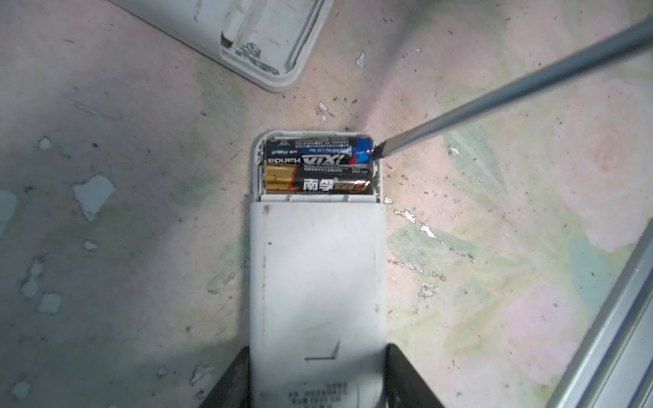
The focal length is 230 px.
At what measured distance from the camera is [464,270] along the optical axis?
0.116 meters

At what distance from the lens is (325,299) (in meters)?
0.084

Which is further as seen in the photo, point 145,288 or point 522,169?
point 522,169

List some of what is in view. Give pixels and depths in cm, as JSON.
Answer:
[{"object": "white remote control", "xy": [318, 282], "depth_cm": 8.4}, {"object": "blue-and-black battery", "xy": [318, 152], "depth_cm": 9.0}, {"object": "floral table", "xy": [124, 247], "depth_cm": 9.3}, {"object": "black-and-gold battery", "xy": [318, 184], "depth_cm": 9.0}]

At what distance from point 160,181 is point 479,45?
0.170 m

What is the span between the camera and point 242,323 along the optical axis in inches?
3.89

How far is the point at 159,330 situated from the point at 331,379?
7.1 centimetres

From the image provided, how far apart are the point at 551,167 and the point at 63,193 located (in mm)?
233

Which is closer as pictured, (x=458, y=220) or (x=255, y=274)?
(x=255, y=274)

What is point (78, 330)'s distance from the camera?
0.089 metres

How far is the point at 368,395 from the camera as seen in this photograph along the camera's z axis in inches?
3.25

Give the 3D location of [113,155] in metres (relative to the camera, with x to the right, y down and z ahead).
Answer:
(-0.083, -0.026, 0.093)

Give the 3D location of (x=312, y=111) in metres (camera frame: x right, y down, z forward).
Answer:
(-0.002, -0.048, 0.106)

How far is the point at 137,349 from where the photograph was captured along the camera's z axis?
92mm

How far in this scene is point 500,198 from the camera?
0.396 feet

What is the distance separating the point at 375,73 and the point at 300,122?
0.147ft

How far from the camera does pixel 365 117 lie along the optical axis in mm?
110

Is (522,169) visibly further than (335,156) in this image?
Yes
